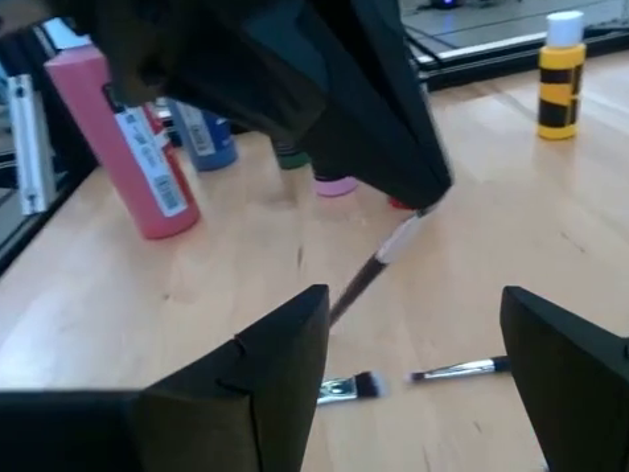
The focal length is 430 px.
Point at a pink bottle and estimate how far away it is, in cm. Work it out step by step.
Location: (122, 128)
Endpoints: (96, 156), (157, 120)
Span in the image = sqrt((157 - 96)^2 + (156 - 120)^2) = 71 px
Real span: about 4.9 cm
Depth = focal length * real span / span in the image = 430 * 4.9 / 71 = 29.7 cm
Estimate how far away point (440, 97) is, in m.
0.523
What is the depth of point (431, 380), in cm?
19.4
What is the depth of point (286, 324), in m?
0.080
